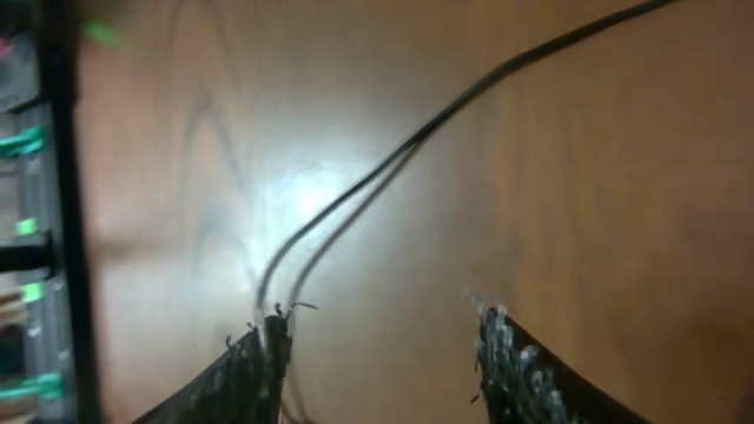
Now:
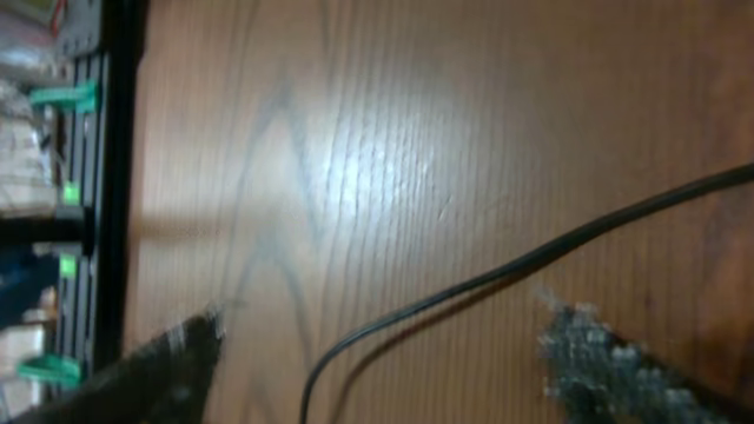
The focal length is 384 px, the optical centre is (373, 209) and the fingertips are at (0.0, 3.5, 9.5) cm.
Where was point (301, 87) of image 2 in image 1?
[216, 94]
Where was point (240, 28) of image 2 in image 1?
[161, 64]
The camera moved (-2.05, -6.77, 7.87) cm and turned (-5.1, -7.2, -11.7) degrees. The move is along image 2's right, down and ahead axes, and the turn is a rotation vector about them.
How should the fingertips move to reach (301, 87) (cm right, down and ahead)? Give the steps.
Match in image 1: (216, 94)
Lens distortion: small
Corrected for the turn = (216, 94) rotated by (5.1, 7.2, 11.7) degrees = (295, 36)
Disparity in y = 36 - 87 = -51 px
Pixels from centre = 36 - 209 = -173 px
Depth = (focal length * move down - pixels from centre * move ahead) / disparity = (384 * (-6.77) - (-173) * 7.87) / (-51) = (-2599.68 - (-1361.51)) / (-51) = -1238.17 / (-51) = 24.3 cm
Right of the camera = (x - centre x) * depth / focal length = (301 - 373) * 24.3 / 384 = -4.6 cm
Down from the camera = (y - centre y) * depth / focal length = (87 - 209) * 24.3 / 384 = -7.7 cm
Offset = (right, down, depth) - fingertips = (-4.6, -7.7, 24.3) - (0.0, 3.5, 9.5) = (-4.6, -11.2, 14.8) cm
Would the fingertips close on that exact spot? no
